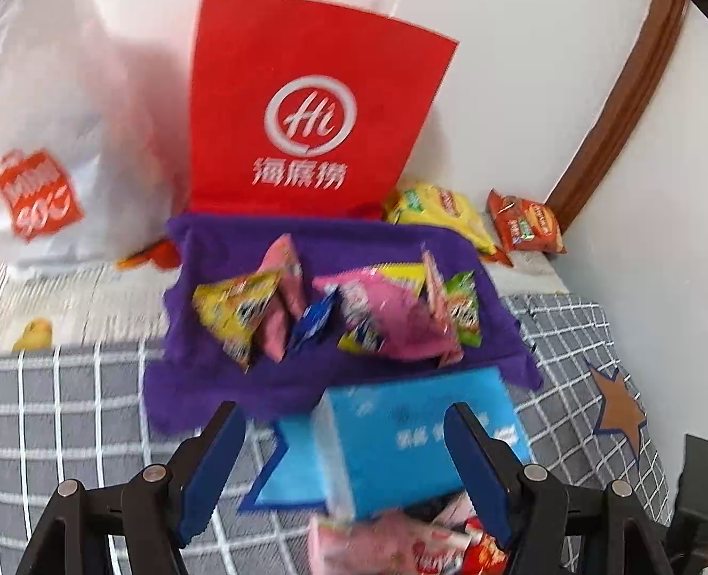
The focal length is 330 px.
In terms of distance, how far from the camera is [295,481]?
205mm

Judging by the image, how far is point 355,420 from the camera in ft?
0.637

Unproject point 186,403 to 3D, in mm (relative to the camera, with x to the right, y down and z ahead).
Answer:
(-111, 75, 187)

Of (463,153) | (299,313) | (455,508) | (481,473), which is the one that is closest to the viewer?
(481,473)

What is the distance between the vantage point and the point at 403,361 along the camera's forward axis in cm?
30.0

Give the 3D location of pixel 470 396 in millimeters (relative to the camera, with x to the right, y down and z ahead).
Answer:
(89, 81, 228)

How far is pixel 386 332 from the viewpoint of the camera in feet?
0.886

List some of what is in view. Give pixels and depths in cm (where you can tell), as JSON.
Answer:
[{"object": "red paper bag", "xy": [313, 106], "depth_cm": 27.2}, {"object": "blue box", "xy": [420, 442], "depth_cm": 19.3}, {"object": "white plastic bag", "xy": [41, 127]}, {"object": "purple towel", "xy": [244, 389], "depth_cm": 21.2}]

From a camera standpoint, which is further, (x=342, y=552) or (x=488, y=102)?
(x=488, y=102)

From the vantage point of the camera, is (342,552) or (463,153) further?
(463,153)

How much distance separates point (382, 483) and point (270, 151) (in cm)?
29.9

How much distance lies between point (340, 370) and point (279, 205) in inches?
7.54

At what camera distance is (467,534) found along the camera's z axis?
19.5 centimetres

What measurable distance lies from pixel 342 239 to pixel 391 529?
305 millimetres

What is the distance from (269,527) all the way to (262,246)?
0.900 ft

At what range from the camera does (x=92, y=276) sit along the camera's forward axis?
269 millimetres

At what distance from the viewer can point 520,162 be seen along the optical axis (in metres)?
0.531

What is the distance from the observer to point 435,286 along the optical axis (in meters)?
0.305
